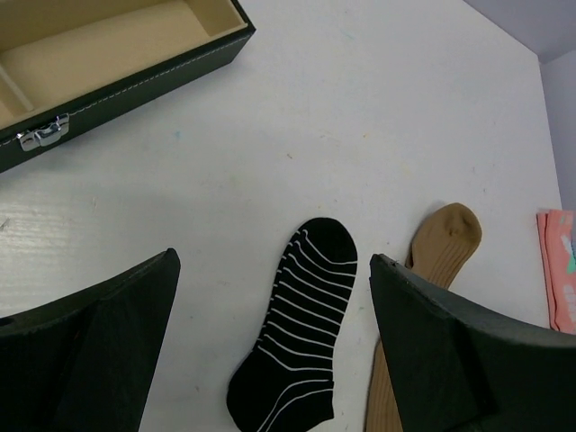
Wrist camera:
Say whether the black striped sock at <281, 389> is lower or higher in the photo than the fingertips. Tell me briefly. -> The black striped sock at <281, 389> is lower in the photo.
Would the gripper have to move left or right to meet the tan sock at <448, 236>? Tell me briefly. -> Relative to my fingers, the tan sock at <448, 236> is on my right.
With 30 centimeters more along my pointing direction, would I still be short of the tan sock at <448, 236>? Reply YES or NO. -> NO
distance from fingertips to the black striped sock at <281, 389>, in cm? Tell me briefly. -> The distance separating the black striped sock at <281, 389> from the fingertips is 17.8 centimeters.
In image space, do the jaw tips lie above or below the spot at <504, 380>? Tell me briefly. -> In the frame, the jaw tips are above the spot at <504, 380>.
